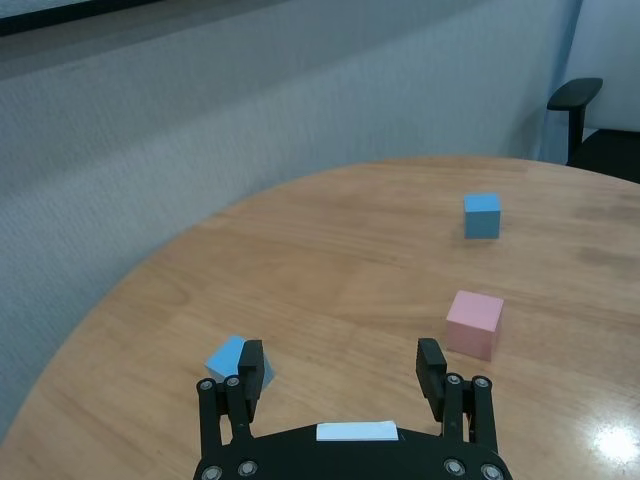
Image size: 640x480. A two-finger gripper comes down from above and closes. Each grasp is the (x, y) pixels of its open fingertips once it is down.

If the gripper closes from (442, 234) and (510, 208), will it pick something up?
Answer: Yes

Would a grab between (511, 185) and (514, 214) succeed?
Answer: No

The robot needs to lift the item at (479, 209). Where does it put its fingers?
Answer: [[451, 224], [510, 222]]

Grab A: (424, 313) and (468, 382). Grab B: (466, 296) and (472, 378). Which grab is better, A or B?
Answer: B

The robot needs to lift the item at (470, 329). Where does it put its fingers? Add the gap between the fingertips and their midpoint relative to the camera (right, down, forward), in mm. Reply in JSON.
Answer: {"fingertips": [[436, 323], [515, 343]], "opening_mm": 52, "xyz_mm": [110, 62, 272]}

